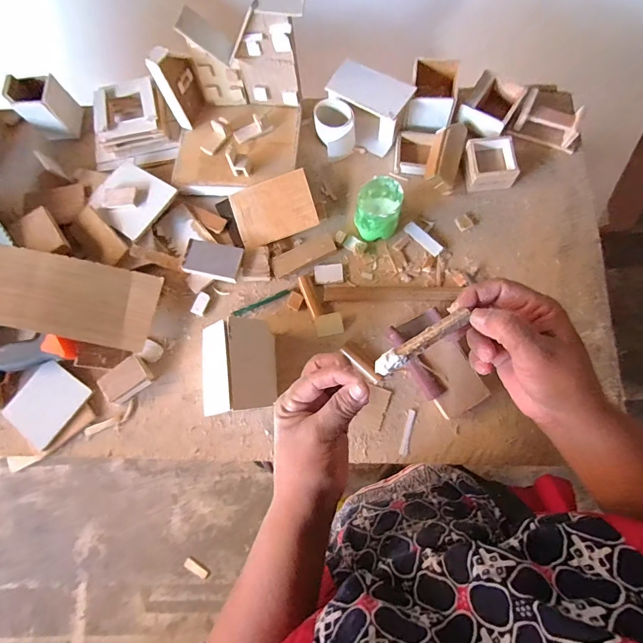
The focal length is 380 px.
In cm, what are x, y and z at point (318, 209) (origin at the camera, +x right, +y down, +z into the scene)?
(-0.4, -16.1, 54.9)

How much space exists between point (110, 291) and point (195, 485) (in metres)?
0.96

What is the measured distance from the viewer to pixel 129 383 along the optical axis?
47.7 centimetres

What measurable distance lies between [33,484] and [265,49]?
4.888 ft

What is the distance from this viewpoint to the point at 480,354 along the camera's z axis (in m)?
0.30

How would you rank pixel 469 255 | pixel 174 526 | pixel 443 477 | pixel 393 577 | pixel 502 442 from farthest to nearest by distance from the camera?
pixel 174 526, pixel 469 255, pixel 502 442, pixel 443 477, pixel 393 577

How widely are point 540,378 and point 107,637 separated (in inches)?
60.34

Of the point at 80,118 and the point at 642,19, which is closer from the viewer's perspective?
the point at 80,118

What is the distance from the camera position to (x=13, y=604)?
4.041 feet

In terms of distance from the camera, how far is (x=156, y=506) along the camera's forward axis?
4.119 ft

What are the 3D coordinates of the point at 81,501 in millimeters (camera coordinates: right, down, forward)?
(-804, 605, 1273)

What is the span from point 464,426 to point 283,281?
29.6cm

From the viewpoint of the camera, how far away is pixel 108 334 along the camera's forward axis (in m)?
0.48

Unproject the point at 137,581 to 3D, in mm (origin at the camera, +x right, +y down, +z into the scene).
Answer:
(-586, 828, 1211)

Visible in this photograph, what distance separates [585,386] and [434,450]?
227 mm

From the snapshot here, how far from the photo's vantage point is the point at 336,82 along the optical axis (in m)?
0.53

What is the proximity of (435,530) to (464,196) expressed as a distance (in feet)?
1.43

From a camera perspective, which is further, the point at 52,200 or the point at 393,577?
the point at 52,200

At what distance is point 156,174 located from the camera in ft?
1.85

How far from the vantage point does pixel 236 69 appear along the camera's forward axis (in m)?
0.52

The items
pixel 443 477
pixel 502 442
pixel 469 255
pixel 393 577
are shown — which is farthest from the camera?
pixel 469 255

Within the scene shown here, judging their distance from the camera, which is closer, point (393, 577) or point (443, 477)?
point (393, 577)

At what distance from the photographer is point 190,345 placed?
0.50 m
